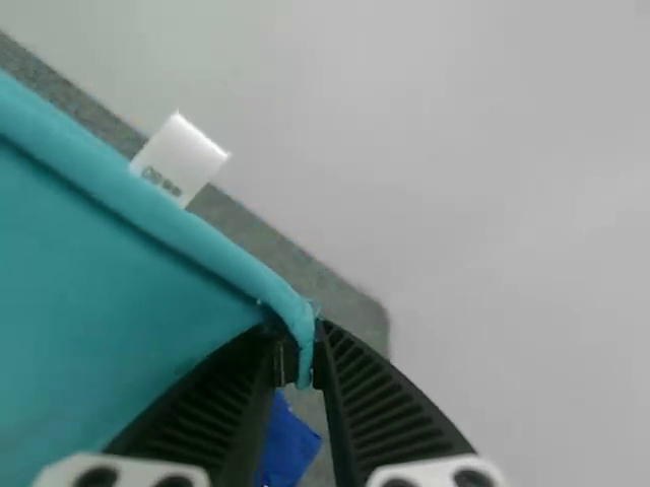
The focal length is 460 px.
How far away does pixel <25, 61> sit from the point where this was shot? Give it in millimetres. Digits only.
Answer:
458
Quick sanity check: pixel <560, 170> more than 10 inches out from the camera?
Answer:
yes
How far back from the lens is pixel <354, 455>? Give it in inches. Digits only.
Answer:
3.2
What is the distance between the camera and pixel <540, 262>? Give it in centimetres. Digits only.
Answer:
56.0
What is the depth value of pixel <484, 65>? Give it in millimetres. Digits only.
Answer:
474
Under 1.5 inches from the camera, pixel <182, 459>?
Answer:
no
